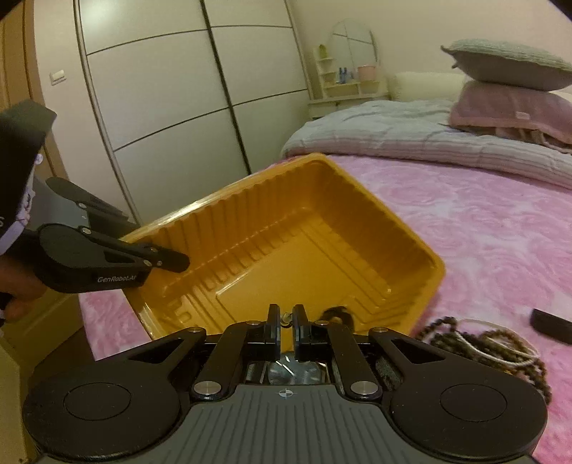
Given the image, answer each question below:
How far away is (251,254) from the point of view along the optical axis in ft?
0.937

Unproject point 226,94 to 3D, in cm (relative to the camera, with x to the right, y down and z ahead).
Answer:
(-39.0, -102.3, 154.5)

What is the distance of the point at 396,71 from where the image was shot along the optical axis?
61.14 inches

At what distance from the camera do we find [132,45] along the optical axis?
3.299ft

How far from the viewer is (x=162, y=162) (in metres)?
1.390

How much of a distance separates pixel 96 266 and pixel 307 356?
0.122 metres

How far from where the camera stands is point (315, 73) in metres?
1.922

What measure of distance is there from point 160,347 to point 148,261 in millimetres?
125

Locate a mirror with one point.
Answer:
(355, 48)

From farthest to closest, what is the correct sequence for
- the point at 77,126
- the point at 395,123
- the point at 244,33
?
the point at 244,33, the point at 77,126, the point at 395,123

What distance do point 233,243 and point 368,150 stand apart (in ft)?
1.933

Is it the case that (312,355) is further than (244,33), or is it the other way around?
(244,33)

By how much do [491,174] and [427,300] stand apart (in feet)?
1.688

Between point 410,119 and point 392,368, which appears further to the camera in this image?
point 410,119

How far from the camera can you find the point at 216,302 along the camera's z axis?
24.2cm

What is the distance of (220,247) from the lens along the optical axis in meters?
0.269

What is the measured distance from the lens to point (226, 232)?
267 millimetres

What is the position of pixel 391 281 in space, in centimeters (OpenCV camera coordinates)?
(12.4, 4.1, 29.2)
